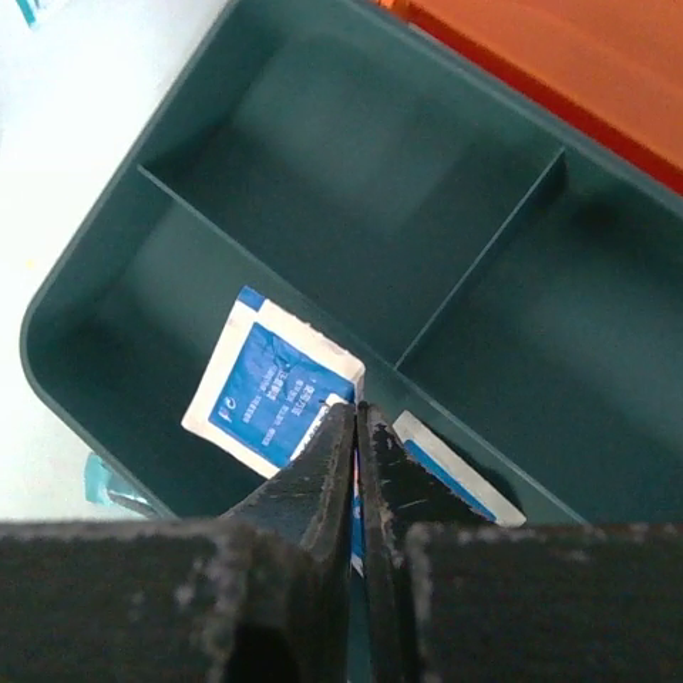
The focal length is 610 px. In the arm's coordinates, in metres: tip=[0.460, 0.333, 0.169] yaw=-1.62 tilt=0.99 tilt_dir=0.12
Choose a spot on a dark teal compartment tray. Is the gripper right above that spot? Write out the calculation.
Dark teal compartment tray: at (643, 376)
Going straight down, the gripper lands at: (391, 410)
Offset right in the picture: about 0.074 m
Offset up in the picture: about 0.011 m
Picture right, in the arm's axes = (cos(yaw), sin(yaw)) = (cos(-1.62), sin(-1.62)) = (-0.049, -0.999)
Picture up, in the arm's axes = (-sin(yaw), cos(yaw)) = (0.999, -0.049)
Move = offset right * picture right + offset up * picture up = 0.074 * (-0.049, -0.999) + 0.011 * (0.999, -0.049) = (0.007, -0.074) m
Target = tip + move = (0.460, 0.333) + (0.007, -0.074) = (0.467, 0.259) m
Length of the move = sqrt(0.007^2 + (-0.074)^2) = 0.074 m
Lined up (within 0.02 m)? 0.074 >= 0.02, so no
